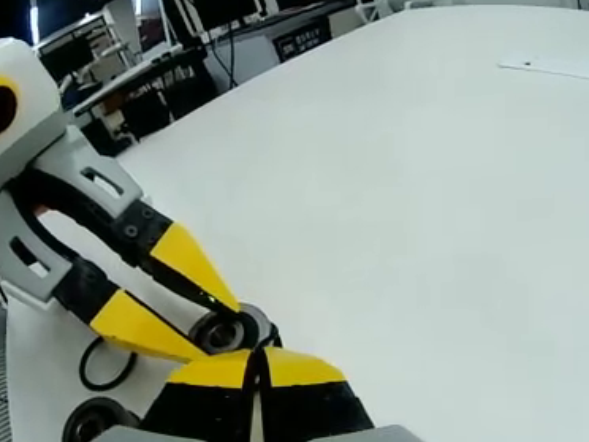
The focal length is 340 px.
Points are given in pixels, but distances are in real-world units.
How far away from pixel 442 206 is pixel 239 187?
0.167 meters

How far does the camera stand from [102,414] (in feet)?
0.379

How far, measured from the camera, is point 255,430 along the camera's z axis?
0.391 feet

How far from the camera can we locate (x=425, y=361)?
12.3cm

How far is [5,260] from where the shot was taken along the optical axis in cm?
10.1

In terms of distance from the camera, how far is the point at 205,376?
8.5 cm

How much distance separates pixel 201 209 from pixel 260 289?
116 millimetres

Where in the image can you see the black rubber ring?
[231, 328]

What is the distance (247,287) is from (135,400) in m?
0.089

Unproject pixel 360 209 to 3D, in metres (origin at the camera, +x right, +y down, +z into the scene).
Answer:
(0.042, -0.007, 0.213)

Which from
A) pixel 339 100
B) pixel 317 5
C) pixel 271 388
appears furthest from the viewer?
pixel 317 5

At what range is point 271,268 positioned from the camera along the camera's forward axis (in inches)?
7.65

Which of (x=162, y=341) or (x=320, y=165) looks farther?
(x=320, y=165)

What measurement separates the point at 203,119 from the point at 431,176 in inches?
15.36

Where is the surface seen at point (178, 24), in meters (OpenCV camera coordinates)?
(-0.244, -0.429, 0.610)

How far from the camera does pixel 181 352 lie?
0.406 ft

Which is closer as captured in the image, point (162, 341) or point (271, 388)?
point (271, 388)

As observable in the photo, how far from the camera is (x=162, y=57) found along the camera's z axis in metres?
0.583
